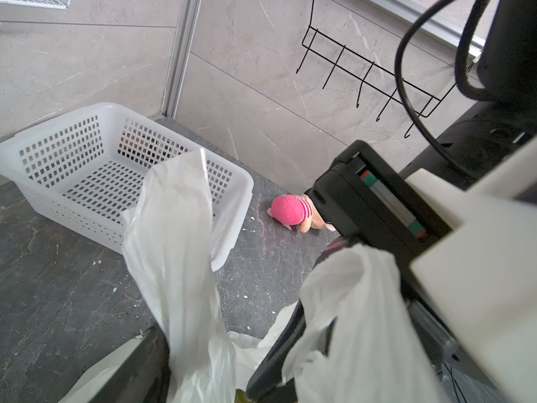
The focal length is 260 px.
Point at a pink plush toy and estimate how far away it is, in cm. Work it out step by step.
Pixel: (292, 209)
Opposite edges: (301, 196), (301, 232)
Size in pixels = 232 - 196 = 36 px
True size ≈ 8.3 cm
Distance = focal length * true size / size in pixels = 260 * 8.3 / 36 = 59.9 cm
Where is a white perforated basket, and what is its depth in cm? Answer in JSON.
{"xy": [77, 162], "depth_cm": 50.2}
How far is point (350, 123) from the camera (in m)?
0.691
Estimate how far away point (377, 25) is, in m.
0.584
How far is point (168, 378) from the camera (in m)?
0.083
